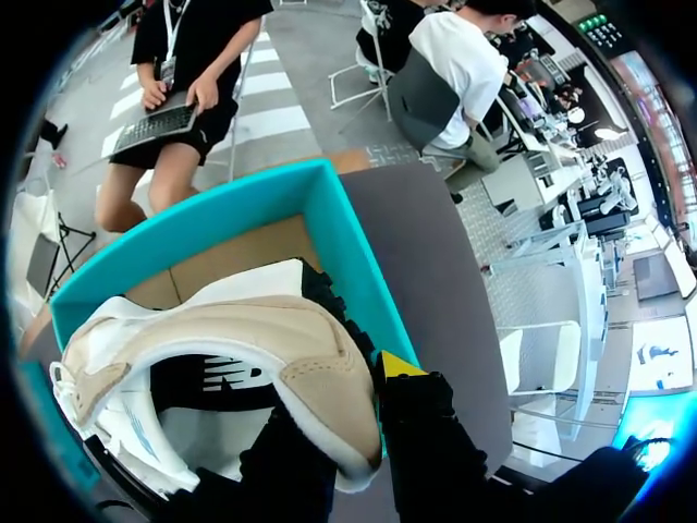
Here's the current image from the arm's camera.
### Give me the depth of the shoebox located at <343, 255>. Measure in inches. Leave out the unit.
9.5

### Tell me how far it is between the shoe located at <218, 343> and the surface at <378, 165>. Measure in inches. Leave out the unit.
57.5

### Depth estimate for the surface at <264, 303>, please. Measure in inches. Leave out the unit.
3.4

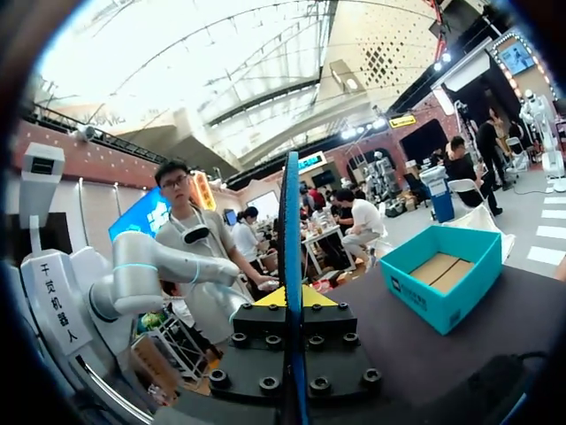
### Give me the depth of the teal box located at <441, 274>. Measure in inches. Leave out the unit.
19.7

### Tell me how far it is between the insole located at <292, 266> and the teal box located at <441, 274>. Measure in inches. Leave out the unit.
27.3

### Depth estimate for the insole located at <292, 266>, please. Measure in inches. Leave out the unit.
3.5

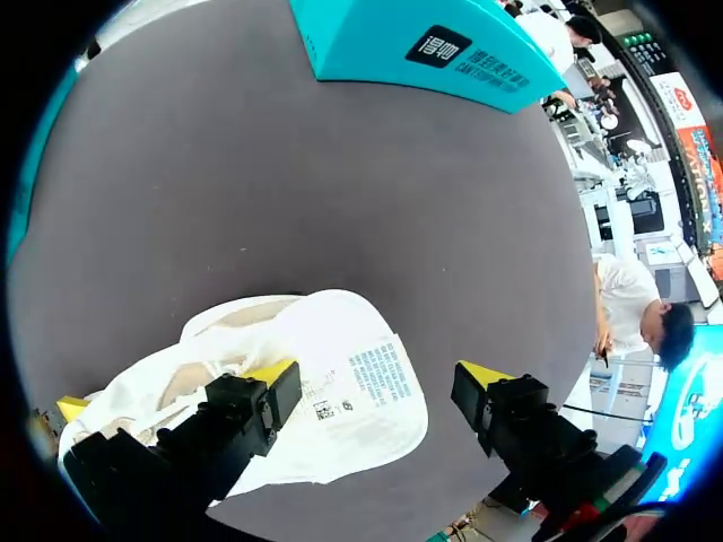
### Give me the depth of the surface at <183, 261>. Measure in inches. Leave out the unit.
4.8

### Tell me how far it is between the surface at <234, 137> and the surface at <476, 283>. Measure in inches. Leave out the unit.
10.2

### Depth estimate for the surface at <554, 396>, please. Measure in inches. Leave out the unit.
13.4

